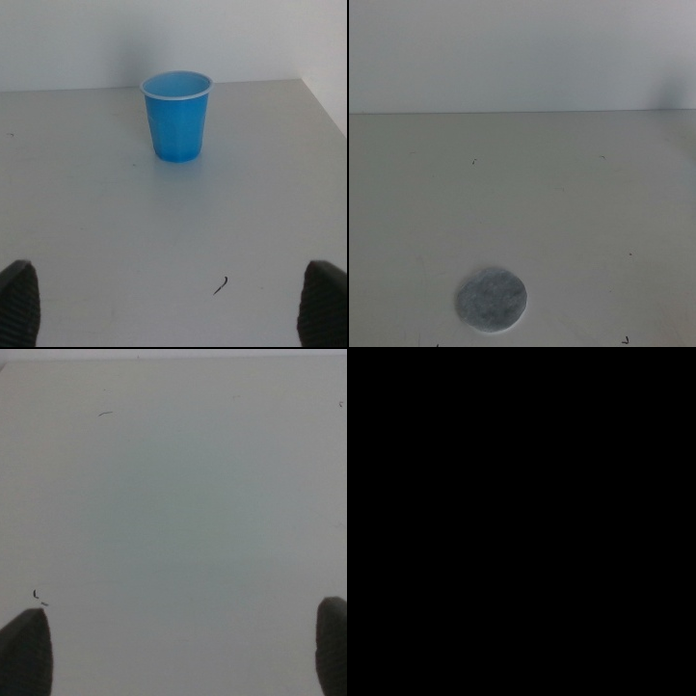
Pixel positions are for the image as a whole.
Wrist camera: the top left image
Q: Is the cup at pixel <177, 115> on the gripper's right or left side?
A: right
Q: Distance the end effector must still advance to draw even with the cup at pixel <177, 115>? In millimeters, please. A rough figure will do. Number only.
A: 300
